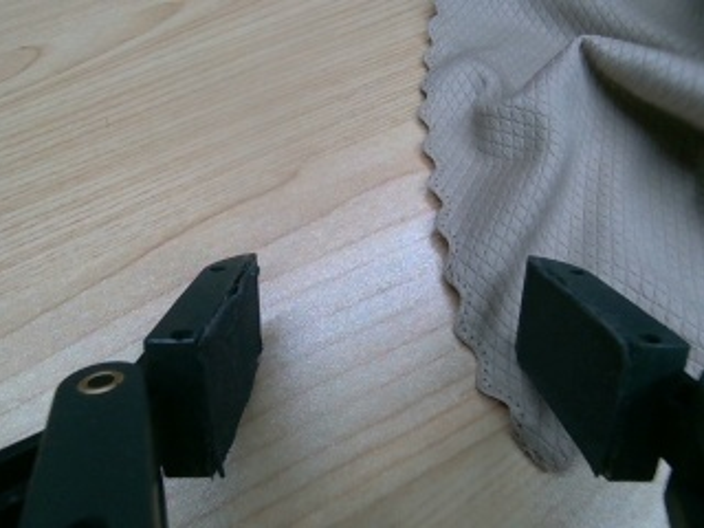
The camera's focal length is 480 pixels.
Which has more distance from the camera: the point at 89,93 or the point at 414,469? Tell me briefly. Answer: The point at 89,93 is further.
So how far away from us is the point at 465,69 in this picture? In metres, please. Tell me briefly. Answer: I'd estimate 0.150 m.
Tell me how far it is between the point at 573,62 and the point at 465,69. In metres, please. Tell me briefly. Answer: Straight line: 0.032 m.
